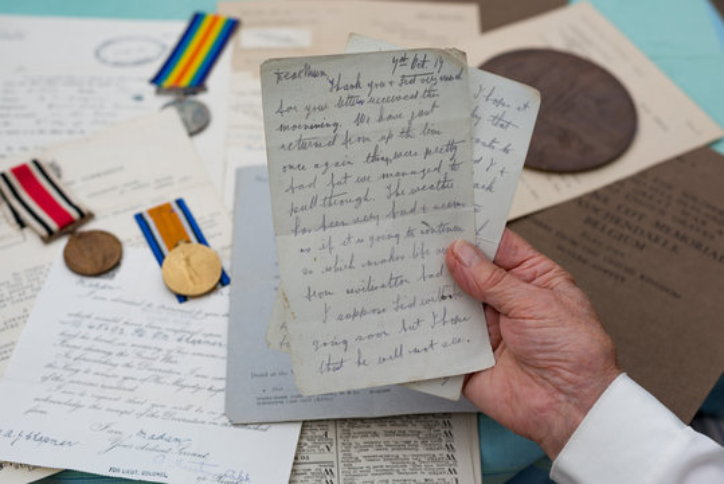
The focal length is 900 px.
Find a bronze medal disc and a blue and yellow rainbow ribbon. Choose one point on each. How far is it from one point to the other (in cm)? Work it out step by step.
Bronze medal disc: at (571, 109), depth ~ 64.7 cm
Blue and yellow rainbow ribbon: at (195, 51), depth ~ 68.3 cm
Offset in the image plane ~ 28.0 cm
Depth offset = 68.3 - 64.7 = 3.6 cm
Distance = sqrt(offset in the image plane**2 + depth offset**2) = sqrt(28.0**2 + 3.6**2) = 28.2 cm
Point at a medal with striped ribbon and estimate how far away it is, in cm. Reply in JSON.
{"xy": [182, 250], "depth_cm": 57.3}
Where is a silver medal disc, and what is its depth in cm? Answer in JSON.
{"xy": [191, 114], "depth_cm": 64.4}
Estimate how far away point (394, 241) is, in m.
0.502
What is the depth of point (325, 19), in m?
0.708
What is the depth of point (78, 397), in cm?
52.8
